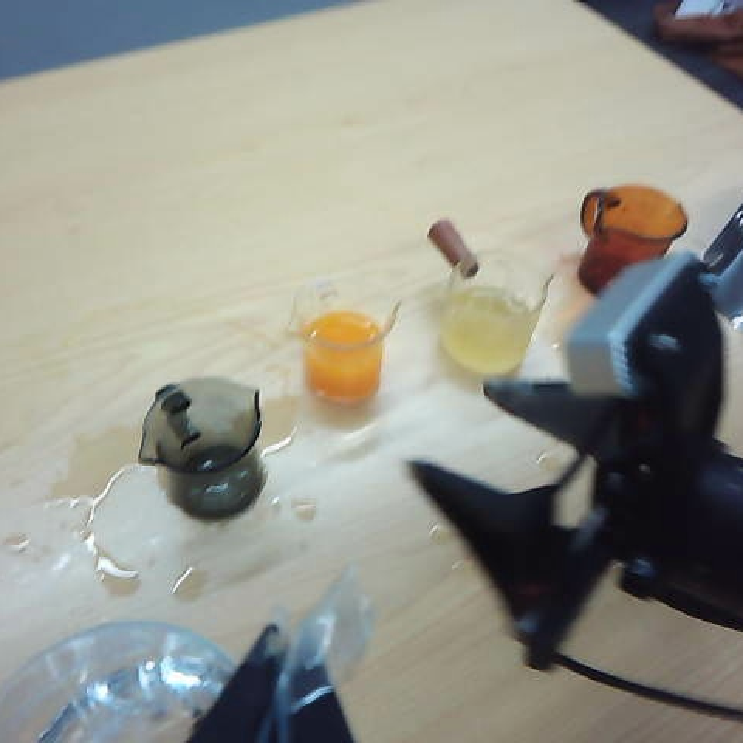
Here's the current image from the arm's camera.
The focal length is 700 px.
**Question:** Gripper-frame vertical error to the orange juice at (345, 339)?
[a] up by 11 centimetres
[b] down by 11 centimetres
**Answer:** [b] down by 11 centimetres

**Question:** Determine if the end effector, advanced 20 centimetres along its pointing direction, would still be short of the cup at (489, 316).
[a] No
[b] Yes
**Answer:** [b] Yes

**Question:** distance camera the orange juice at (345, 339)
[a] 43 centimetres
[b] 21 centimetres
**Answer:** [a] 43 centimetres

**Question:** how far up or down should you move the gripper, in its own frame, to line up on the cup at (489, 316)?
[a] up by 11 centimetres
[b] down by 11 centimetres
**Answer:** [b] down by 11 centimetres

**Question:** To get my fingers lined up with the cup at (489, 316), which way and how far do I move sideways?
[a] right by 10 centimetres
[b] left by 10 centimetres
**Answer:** [a] right by 10 centimetres

